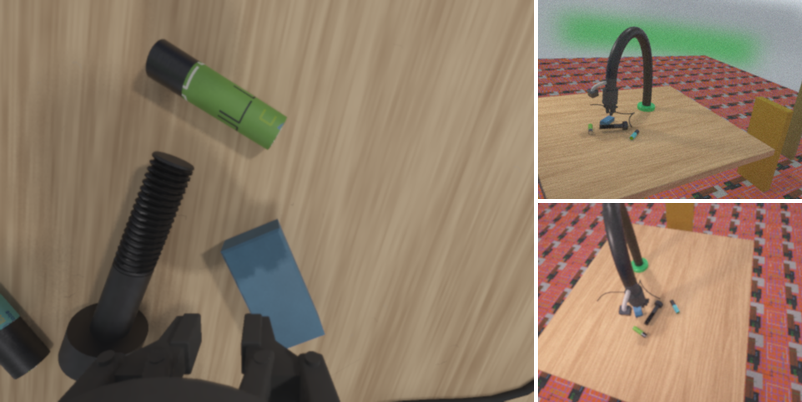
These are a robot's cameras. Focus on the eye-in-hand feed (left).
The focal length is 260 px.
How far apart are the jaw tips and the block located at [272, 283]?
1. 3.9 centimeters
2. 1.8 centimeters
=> 1
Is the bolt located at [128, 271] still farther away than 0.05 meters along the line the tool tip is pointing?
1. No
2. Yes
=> 1
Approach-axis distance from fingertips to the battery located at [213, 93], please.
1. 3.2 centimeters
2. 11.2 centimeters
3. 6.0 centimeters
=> 1
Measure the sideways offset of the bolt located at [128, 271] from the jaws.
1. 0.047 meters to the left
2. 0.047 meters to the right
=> 1
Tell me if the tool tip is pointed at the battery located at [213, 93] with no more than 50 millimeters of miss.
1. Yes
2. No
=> 2
